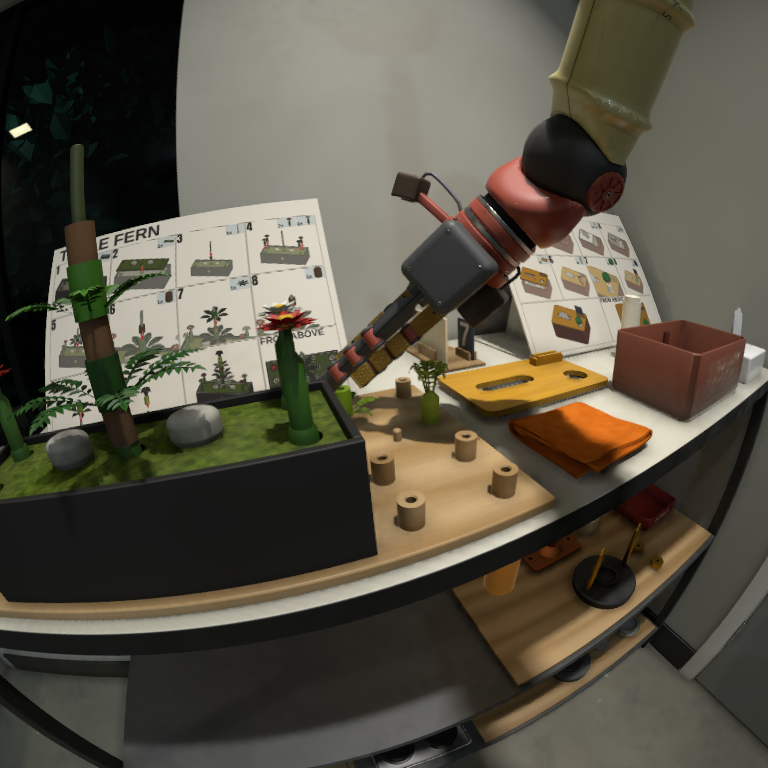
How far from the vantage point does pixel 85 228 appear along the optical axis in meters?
0.136

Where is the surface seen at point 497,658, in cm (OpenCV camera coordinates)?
(17.2, 41.6, 43.9)

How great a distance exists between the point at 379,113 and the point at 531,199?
46.9 cm

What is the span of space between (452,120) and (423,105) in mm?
63

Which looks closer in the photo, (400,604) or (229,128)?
(400,604)

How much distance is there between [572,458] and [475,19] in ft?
2.803

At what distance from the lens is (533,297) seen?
560 mm

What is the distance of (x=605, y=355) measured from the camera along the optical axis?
0.559 metres

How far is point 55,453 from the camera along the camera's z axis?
156 mm

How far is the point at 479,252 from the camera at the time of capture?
0.240 metres

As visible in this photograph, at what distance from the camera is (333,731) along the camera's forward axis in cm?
34.5

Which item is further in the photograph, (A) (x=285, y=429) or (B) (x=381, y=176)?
(B) (x=381, y=176)

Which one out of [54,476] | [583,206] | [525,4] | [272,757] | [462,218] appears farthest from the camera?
[525,4]

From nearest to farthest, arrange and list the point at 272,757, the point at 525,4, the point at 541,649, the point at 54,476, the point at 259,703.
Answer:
the point at 54,476
the point at 272,757
the point at 259,703
the point at 541,649
the point at 525,4

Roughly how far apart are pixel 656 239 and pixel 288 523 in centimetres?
91.6

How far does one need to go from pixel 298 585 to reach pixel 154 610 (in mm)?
90

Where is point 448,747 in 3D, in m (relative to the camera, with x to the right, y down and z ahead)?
(0.137, 0.774, 0.514)

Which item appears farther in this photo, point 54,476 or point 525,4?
point 525,4

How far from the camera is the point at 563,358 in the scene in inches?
21.91

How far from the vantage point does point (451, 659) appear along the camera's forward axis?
17.77 inches

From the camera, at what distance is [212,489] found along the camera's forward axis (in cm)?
15.8

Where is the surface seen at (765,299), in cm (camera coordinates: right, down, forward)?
(72.6, -16.1, 42.7)

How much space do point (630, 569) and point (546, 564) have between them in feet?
0.547
